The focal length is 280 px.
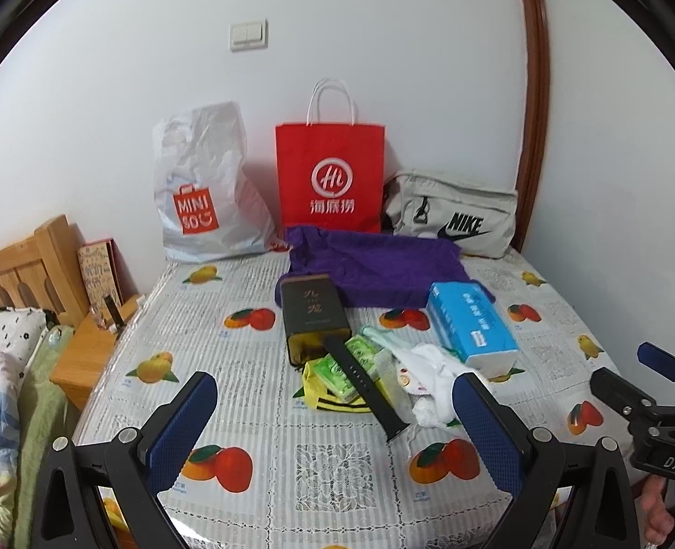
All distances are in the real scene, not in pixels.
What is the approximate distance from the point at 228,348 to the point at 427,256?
0.45 metres

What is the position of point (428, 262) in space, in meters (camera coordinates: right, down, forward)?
(0.195, -0.027, 0.588)

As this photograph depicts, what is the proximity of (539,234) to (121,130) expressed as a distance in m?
1.25

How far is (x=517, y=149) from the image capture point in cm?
68.6

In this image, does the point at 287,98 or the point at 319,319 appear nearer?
the point at 319,319

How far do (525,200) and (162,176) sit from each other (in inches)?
38.36

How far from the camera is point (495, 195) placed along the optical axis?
1.990 feet

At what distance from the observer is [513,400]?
0.29 metres

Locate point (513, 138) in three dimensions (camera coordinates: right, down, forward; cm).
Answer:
(53.4, -42.7, 66.7)

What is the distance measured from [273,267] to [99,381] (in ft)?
1.29

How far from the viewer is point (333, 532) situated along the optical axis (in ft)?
0.58

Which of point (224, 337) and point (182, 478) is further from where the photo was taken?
point (224, 337)

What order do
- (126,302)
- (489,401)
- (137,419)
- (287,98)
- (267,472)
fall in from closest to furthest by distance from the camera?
1. (489,401)
2. (267,472)
3. (137,419)
4. (287,98)
5. (126,302)

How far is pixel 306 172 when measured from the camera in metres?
0.56

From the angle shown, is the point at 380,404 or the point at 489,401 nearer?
the point at 489,401

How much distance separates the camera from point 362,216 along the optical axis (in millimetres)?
627

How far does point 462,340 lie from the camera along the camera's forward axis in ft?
1.07

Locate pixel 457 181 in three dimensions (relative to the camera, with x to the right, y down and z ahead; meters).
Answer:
(0.281, -0.223, 0.602)

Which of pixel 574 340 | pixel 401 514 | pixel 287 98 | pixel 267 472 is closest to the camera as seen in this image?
pixel 401 514

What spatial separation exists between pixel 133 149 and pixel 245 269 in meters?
0.48

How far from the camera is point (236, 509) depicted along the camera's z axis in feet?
0.61

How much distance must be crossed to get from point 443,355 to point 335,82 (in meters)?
0.63

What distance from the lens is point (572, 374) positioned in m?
0.32
